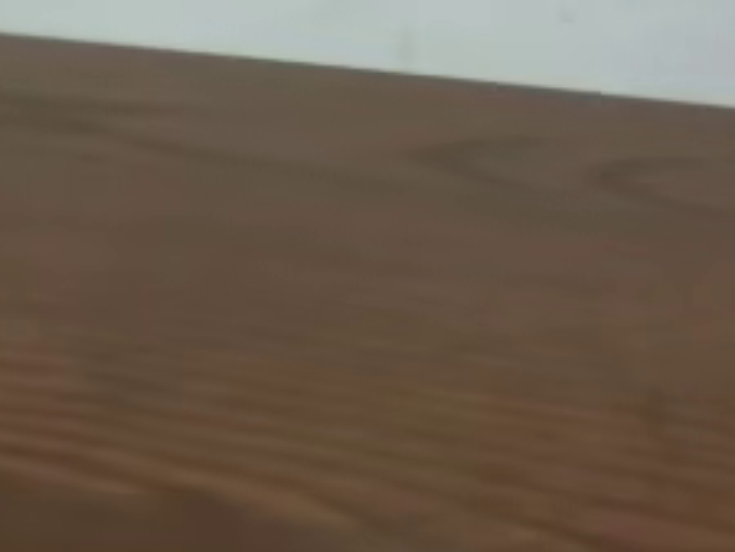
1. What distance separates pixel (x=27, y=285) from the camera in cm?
about 41.9 cm
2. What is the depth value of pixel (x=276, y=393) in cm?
about 37.2 cm
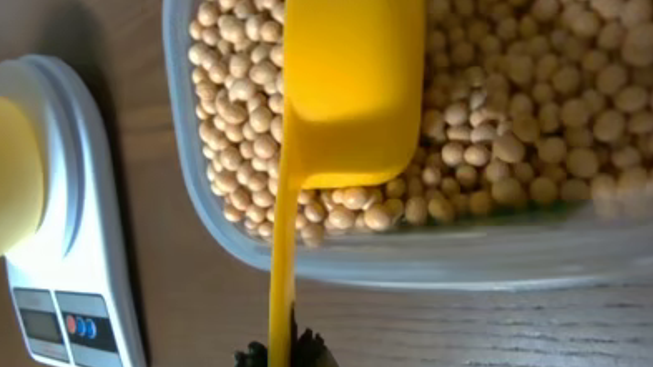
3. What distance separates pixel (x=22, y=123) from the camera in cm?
about 30.4 cm
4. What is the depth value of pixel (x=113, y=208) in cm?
about 31.7 cm
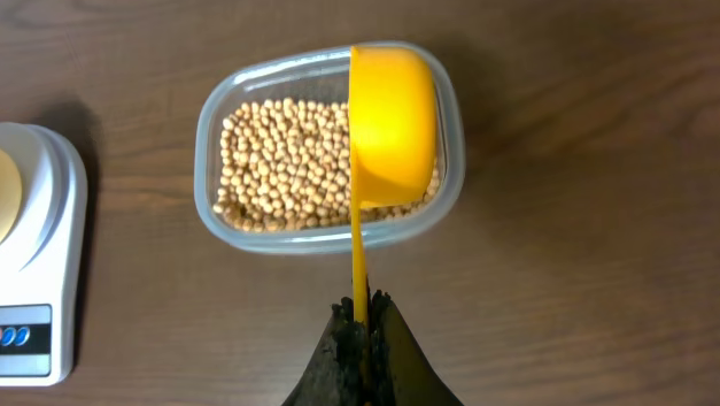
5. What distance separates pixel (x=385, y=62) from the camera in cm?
about 13.1 cm
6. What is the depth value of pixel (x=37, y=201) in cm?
about 29.2 cm
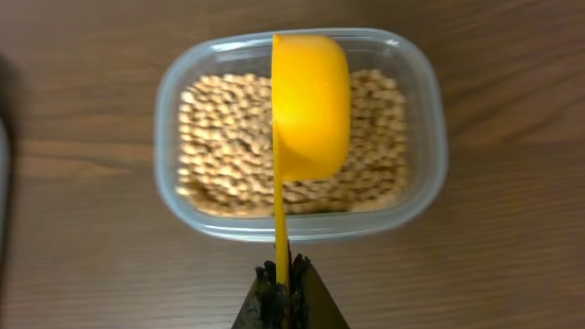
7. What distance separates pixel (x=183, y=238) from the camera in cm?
about 25.4 cm
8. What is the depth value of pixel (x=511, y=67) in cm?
about 27.6 cm
